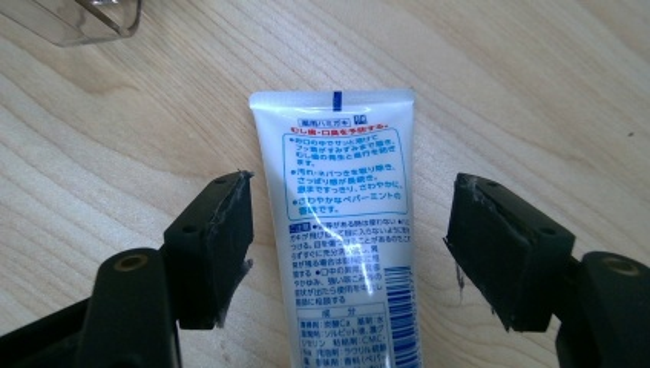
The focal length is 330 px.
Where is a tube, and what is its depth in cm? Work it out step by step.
Pixel: (338, 154)
Opposite edges: (274, 231), (412, 227)
Apparent size = sqrt((412 - 274)**2 + (231 - 227)**2) = 138 px
Real size ~ 4.4 cm
Distance from the camera = focal length * real size / apparent size = 330 * 4.4 / 138 = 10.5 cm
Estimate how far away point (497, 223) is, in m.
0.08
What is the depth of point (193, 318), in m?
0.07
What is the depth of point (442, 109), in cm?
13.7
